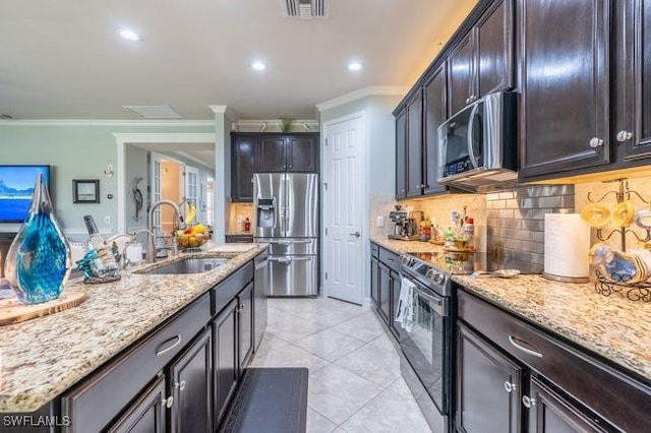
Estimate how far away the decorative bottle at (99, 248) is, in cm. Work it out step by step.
Endpoints: (90, 214), (97, 283)
Physical size ≈ 30.7 cm
Size in the image = √((97 − 90)² + (283 − 214)²) = 69 px
Focal length ≈ 320 px
Distance = focal length × physical size / size in the image = 320 × 30.7 / 69 = 142.4 cm
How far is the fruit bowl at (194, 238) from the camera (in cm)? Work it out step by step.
Endpoints: (175, 236), (209, 236)
Physical size ≈ 26.8 cm
Size in the image = 209 − 175 = 34 px
Distance = focal length × physical size / size in the image = 320 × 26.8 / 34 = 252.2 cm
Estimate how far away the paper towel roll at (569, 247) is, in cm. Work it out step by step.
Endpoints: (566, 213), (566, 281)
Physical size ≈ 29.3 cm
Size in the image = 281 − 213 = 68 px
Distance = focal length × physical size / size in the image = 320 × 29.3 / 68 = 137.9 cm
